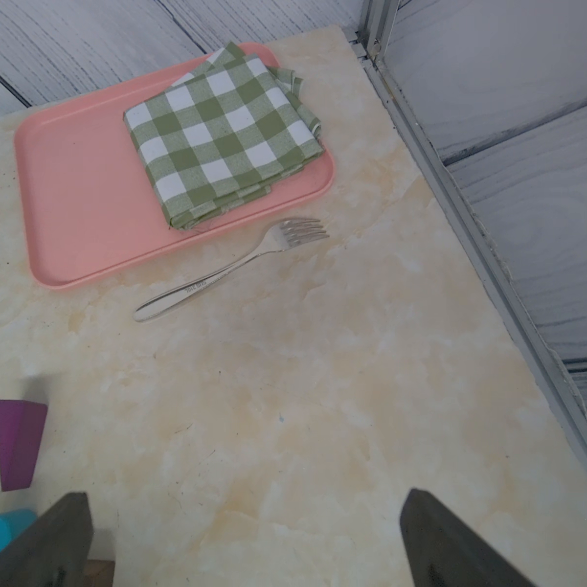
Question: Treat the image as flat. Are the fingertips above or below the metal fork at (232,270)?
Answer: below

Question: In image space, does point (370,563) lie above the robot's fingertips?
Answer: no

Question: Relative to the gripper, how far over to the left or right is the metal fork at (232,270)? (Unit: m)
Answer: left: 0.018 metres

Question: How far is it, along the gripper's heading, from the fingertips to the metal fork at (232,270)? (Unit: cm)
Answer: approximately 22.2 centimetres

